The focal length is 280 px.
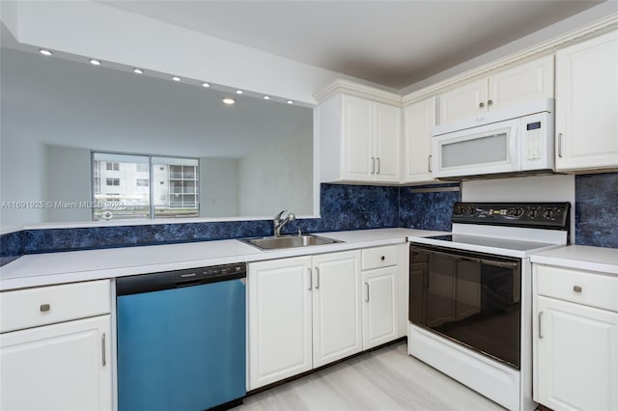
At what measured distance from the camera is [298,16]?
71.9 inches

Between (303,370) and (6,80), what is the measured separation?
12.6 feet

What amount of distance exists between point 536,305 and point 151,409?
2.02 metres

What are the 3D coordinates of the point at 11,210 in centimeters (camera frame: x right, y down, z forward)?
(-347, 6, 327)

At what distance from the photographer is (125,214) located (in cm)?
646

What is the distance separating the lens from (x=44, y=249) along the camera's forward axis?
1.64 meters

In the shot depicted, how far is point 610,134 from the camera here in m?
1.43

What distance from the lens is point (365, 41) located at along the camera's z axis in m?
2.12

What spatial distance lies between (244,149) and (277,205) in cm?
174

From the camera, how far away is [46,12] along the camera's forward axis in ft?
5.05

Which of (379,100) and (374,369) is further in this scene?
(379,100)

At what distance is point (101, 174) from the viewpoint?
623cm

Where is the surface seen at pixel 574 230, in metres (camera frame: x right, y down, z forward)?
(1.69, 0.16, 1.79)

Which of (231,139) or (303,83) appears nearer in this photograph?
(303,83)

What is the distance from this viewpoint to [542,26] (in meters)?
1.95

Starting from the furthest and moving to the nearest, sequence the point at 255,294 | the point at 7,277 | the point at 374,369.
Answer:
the point at 374,369, the point at 255,294, the point at 7,277

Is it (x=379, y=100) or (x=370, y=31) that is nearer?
(x=370, y=31)

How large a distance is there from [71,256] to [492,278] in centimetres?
237

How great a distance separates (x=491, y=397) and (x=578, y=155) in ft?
4.73

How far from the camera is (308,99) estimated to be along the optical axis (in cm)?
245

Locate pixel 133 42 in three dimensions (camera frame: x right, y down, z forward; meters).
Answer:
(-1.10, -1.02, 1.76)

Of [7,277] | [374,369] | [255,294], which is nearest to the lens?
[7,277]

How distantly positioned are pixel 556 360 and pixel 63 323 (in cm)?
231
